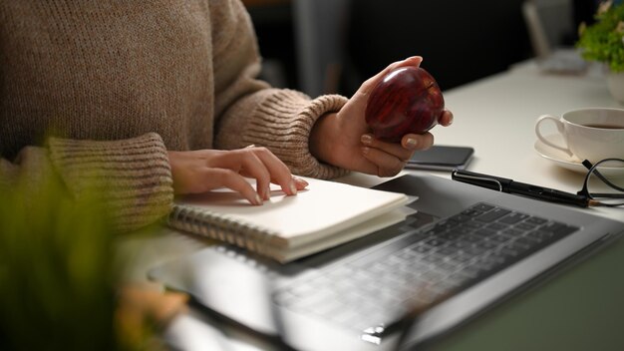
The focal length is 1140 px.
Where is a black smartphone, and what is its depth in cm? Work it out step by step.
Pixel: (442, 158)
Endpoints: (408, 162), (473, 153)
Apparent size = √((473 − 408)² + (162 − 153)²) = 66 px
Physical size ≈ 7.0 cm
Depth = focal length × physical size ÷ apparent size = 1140 × 7.0 ÷ 66 = 120.9 cm
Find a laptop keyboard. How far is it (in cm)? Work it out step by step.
Pixel: (420, 265)
Endpoints: (288, 307), (572, 226)
Apparent size = √((572 − 288)² + (307 − 226)²) = 295 px
Physical size ≈ 23.0 cm
Depth = focal length × physical size ÷ apparent size = 1140 × 23.0 ÷ 295 = 88.9 cm
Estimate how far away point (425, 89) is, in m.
1.075
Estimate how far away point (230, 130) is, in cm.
127.5
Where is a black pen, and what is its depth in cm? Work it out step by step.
Pixel: (519, 188)
Endpoints: (451, 174), (593, 203)
Apparent size = √((593 − 451)² + (203 − 174)²) = 145 px
Physical size ≈ 13.8 cm
Depth = focal length × physical size ÷ apparent size = 1140 × 13.8 ÷ 145 = 108.5 cm
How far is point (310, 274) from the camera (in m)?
0.887
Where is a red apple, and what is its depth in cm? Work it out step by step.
Pixel: (404, 104)
Endpoints: (370, 127), (437, 83)
Apparent size = √((437 − 370)² + (127 − 83)²) = 80 px
Physical size ≈ 7.5 cm
Depth = focal length × physical size ÷ apparent size = 1140 × 7.5 ÷ 80 = 106.9 cm
